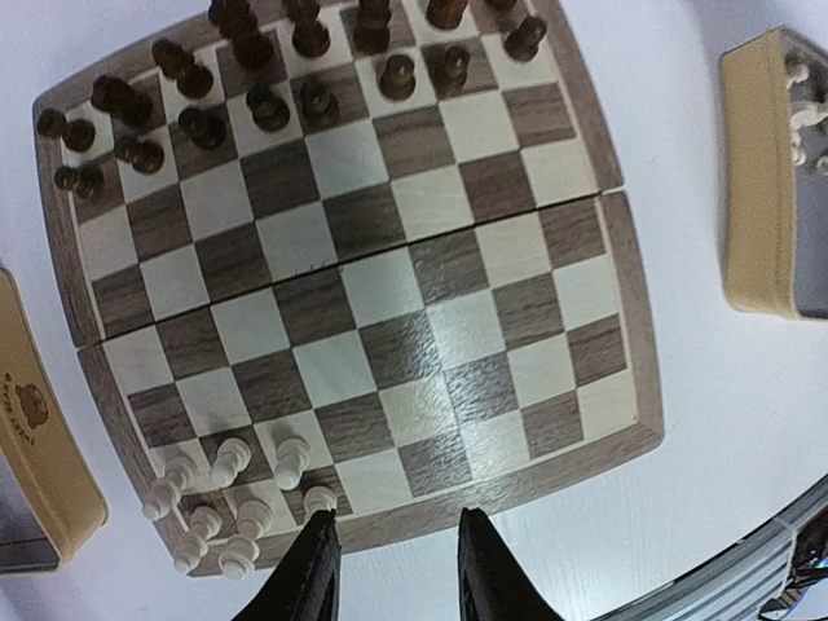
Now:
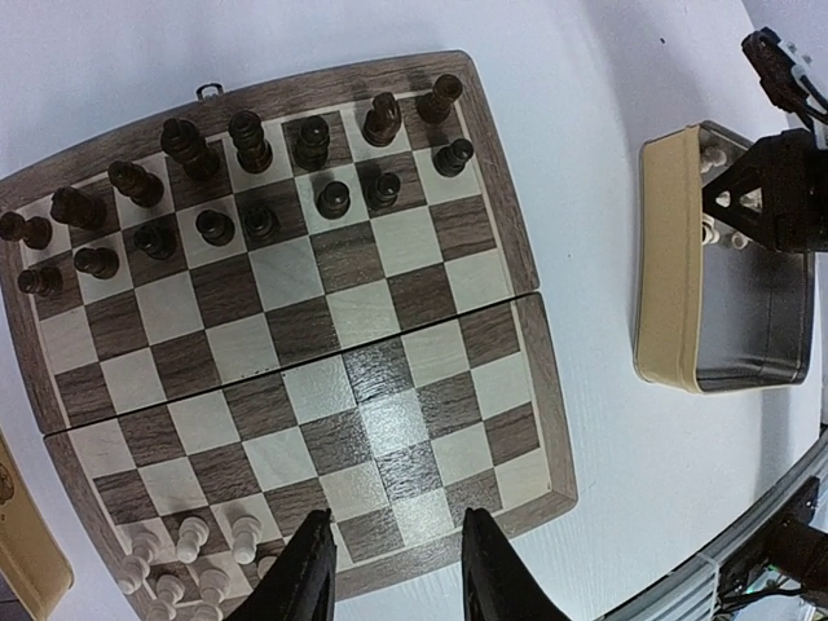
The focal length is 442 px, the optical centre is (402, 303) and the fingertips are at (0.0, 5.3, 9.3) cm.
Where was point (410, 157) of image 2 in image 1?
[478, 42]
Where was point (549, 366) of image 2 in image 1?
[636, 275]
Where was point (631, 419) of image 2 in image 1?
[720, 352]
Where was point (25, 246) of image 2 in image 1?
[66, 148]
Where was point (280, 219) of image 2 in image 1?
[339, 101]
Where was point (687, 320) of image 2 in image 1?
[783, 233]
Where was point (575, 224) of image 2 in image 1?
[655, 129]
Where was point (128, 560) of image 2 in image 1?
[158, 484]
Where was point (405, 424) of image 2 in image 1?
[478, 331]
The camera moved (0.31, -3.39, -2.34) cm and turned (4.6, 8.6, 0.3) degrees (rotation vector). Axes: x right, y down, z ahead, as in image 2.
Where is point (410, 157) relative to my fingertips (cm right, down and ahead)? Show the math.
Same point in image 1: (478, 42)
Lens distortion: too large to triangulate
Depth ~ 21.7 cm
Right of the camera ~ 0.4 cm
Down from the camera ~ -7.4 cm
Offset = (right, down, depth) - fingertips = (0.4, -7.4, 21.7) - (0.0, 5.3, 9.3) = (0.4, -12.7, 12.4) cm
Is that point where the fingertips would close? no
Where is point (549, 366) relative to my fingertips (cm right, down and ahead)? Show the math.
Same point in image 1: (636, 275)
Lens distortion: too large to triangulate
Depth ~ 23.7 cm
Right of the camera ~ 8.3 cm
Down from the camera ~ 3.6 cm
Offset = (right, down, depth) - fingertips = (8.3, 3.6, 23.7) - (0.0, 5.3, 9.3) = (8.3, -1.7, 14.4) cm
Is that point where the fingertips would close? no
